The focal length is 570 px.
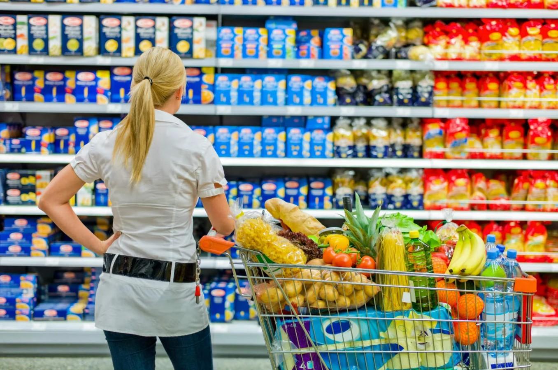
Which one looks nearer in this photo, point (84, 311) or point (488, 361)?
point (488, 361)

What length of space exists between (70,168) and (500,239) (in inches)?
111

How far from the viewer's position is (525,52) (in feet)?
11.2

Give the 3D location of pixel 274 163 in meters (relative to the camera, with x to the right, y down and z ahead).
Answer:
(-0.03, -0.13, 3.42)

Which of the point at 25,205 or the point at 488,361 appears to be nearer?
the point at 488,361

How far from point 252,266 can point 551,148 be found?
2.87 m

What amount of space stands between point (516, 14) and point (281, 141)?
1.58 meters

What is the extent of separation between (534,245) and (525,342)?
2215mm

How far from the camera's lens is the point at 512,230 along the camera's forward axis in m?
3.55

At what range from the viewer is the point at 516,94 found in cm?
347

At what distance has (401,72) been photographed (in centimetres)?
353

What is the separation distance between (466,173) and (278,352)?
2.48m

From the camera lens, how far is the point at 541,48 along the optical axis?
137 inches

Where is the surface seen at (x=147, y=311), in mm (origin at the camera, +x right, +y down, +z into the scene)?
(-363, 350, 1577)

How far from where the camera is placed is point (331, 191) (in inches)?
139

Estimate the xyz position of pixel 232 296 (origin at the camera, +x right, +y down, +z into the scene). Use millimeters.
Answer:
(-287, 686, 3514)

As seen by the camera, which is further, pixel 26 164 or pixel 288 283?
pixel 26 164

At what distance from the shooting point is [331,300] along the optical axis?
149 cm

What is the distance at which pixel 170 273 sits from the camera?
1.59m

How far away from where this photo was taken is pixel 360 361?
1530 millimetres

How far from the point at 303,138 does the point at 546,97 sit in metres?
1.51
